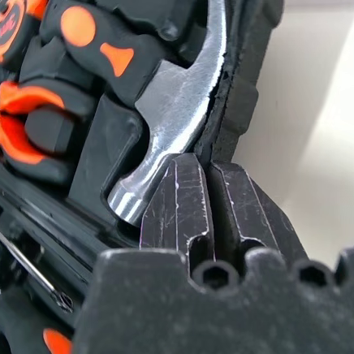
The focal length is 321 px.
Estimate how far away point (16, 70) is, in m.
0.216
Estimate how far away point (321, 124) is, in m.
0.124
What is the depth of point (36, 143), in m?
0.177
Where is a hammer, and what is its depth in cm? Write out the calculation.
Position in the image: (168, 118)
Edges: (116, 213), (225, 7)
Span in the image = √((225 - 116)² + (213 - 7)²) = 233 px
True span ≈ 8.2 cm
Distance = focal length × true span / span in the image = 321 × 8.2 / 233 = 11.3 cm
